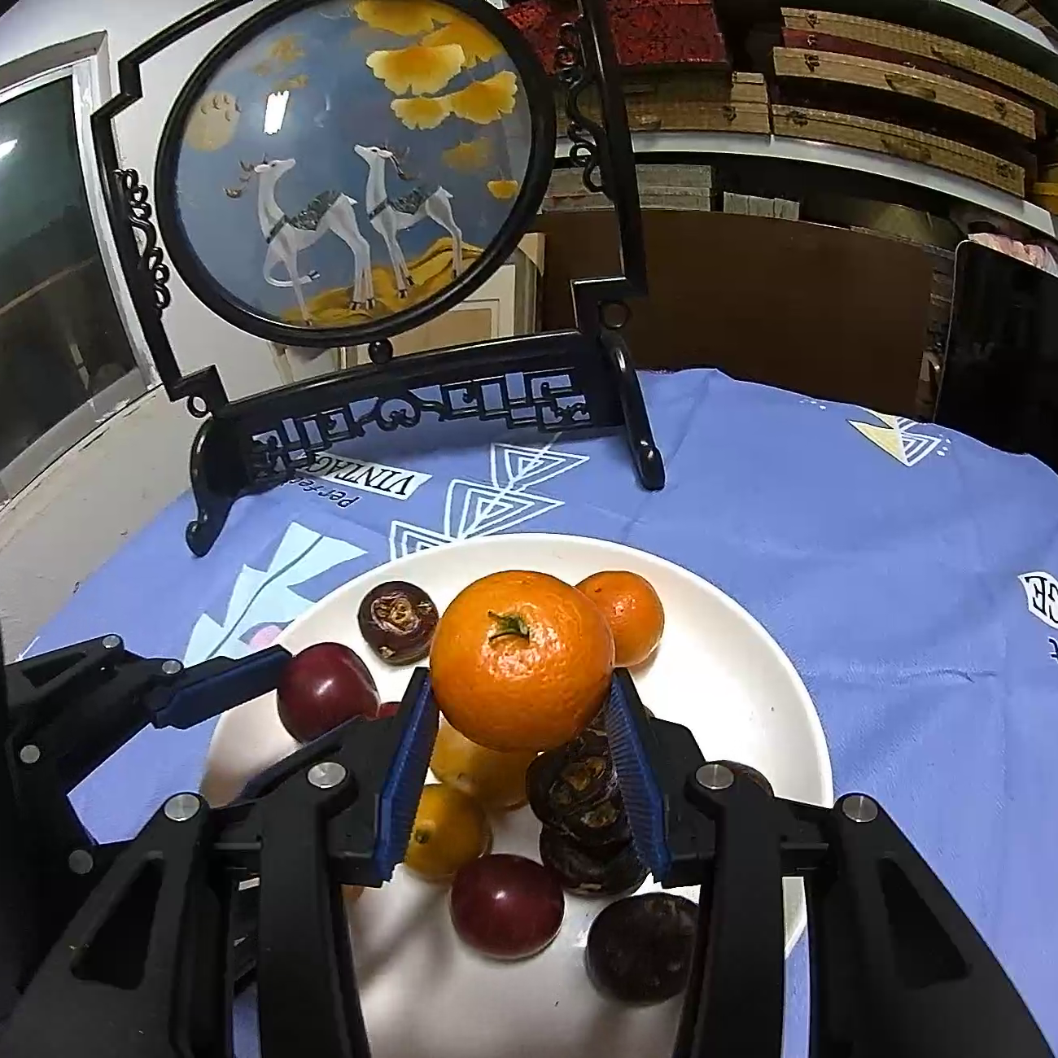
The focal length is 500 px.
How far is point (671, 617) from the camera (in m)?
0.227
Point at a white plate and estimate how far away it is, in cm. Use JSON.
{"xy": [721, 677], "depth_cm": 20.2}
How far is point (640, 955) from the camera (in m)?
0.114
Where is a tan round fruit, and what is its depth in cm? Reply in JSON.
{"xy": [449, 832], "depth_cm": 14.7}
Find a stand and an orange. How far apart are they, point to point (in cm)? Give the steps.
Stand: at (558, 380), depth ≈ 37.2 cm
Orange: at (522, 652), depth ≈ 10.2 cm
Difference in the image plane ≈ 15.7 cm
Depth difference = 37.2 − 10.2 = 27.0 cm
Total distance = √(difference in the image plane² + depth difference²) = √(15.7² + 27.0²) = 31.2 cm
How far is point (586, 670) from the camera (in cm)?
10.5
